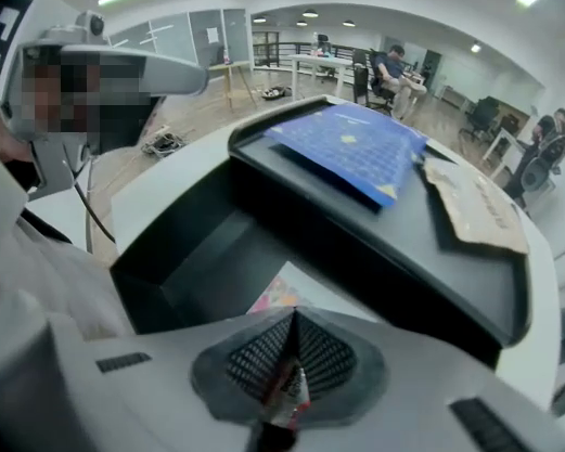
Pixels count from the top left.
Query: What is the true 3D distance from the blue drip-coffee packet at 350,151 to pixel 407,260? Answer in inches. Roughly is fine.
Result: 3 inches
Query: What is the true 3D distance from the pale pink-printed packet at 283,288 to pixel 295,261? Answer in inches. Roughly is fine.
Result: 1 inch
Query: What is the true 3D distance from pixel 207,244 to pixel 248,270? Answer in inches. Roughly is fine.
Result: 2 inches
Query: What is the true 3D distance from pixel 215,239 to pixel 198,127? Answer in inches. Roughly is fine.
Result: 101 inches
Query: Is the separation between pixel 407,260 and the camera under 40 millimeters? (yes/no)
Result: no
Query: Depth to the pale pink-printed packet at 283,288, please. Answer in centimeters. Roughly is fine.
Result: 12 centimeters
